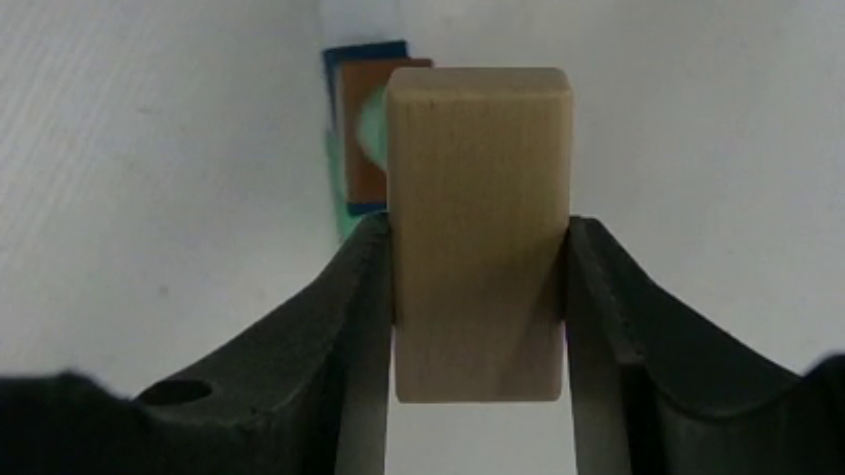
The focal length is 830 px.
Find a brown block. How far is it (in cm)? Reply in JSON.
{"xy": [482, 135], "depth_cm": 13.2}
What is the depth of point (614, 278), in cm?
11.0
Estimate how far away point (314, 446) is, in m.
0.07
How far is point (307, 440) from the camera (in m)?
0.07
